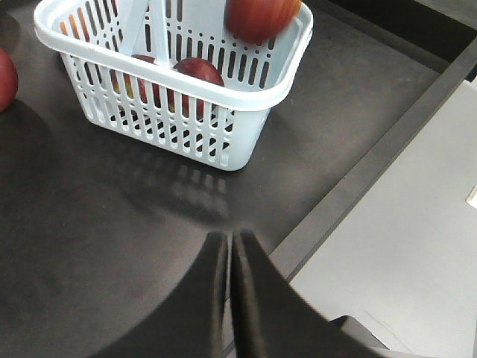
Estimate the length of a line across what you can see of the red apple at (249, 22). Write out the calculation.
Physical size ≈ 8.3 cm
Edge pixels: (225, 22), (290, 22)
Size in pixels = 290 − 225 = 65 px
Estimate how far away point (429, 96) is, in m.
0.482
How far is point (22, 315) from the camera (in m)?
0.344
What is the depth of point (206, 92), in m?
0.332
